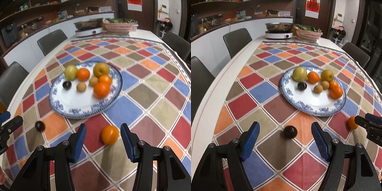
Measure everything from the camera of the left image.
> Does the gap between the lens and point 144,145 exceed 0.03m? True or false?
True.
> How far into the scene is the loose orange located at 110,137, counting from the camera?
Approx. 0.140m.
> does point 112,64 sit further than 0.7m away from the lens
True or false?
False.
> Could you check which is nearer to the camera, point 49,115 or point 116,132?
Point 116,132.
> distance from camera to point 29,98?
Approx. 0.284m.
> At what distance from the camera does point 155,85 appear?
Approx. 0.223m.
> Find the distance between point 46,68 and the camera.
Approx. 0.406m.
